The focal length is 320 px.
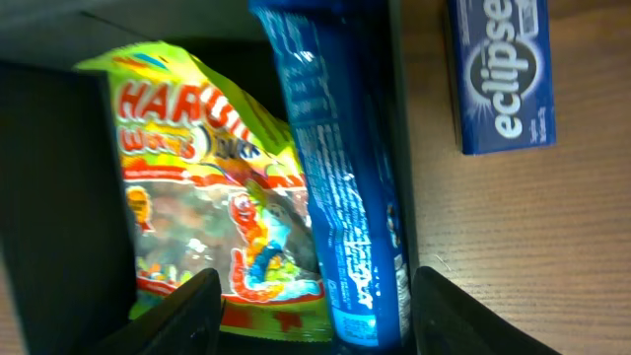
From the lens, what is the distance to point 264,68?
0.610 feet

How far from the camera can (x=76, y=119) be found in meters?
0.194

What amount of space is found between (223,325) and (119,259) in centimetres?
9.2

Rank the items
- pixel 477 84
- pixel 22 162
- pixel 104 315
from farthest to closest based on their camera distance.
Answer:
1. pixel 104 315
2. pixel 22 162
3. pixel 477 84

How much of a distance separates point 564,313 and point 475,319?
0.527ft

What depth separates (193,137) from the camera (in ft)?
0.569

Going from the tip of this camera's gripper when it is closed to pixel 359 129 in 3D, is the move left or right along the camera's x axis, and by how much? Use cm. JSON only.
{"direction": "right", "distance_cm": 2.0}

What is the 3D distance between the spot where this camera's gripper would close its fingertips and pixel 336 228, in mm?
52

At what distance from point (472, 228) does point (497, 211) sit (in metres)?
0.015

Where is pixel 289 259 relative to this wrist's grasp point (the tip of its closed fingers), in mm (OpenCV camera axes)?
(-12, 10, 78)

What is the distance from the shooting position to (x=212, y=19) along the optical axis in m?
0.142

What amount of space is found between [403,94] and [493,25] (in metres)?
0.050

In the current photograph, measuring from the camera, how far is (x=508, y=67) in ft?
0.458

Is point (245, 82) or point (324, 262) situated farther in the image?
point (245, 82)

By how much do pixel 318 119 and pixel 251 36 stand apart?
0.222ft

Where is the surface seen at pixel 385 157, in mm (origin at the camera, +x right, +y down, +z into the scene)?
(32, -8, 141)

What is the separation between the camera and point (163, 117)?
18.0cm

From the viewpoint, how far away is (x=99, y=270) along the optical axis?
0.658 feet

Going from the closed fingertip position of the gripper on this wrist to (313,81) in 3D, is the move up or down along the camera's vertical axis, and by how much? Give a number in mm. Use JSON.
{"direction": "up", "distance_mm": 74}

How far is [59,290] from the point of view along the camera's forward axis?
0.177 meters

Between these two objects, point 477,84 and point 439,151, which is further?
point 439,151

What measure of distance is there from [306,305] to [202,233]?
0.071m

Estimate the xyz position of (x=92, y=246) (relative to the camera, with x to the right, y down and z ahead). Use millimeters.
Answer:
(-138, 44, 198)

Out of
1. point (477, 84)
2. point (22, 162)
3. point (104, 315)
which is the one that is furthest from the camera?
point (104, 315)

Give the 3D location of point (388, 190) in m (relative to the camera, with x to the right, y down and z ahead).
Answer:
(0.034, 0.007, 0.142)

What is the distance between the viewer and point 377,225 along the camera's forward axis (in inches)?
5.51
